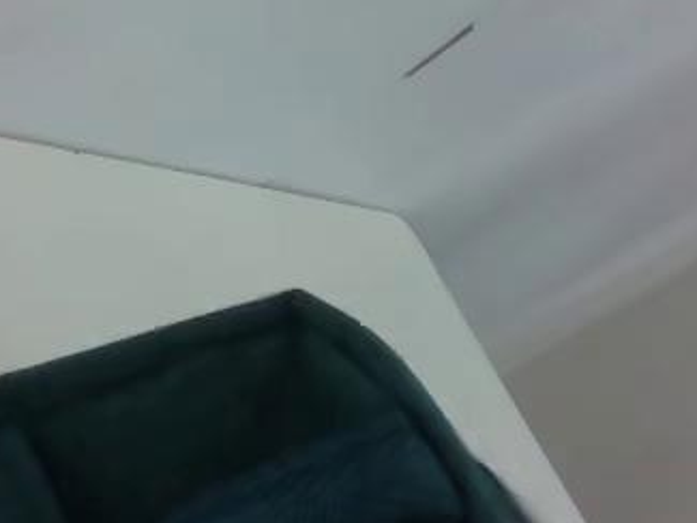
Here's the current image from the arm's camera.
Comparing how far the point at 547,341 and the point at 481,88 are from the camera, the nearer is the point at 481,88.
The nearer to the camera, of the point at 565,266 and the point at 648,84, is the point at 648,84.
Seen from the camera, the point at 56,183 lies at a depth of 21.9 inches.
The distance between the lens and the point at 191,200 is 25.8 inches.
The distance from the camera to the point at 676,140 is 41.7 inches.
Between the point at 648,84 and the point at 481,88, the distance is 7.4 inches.
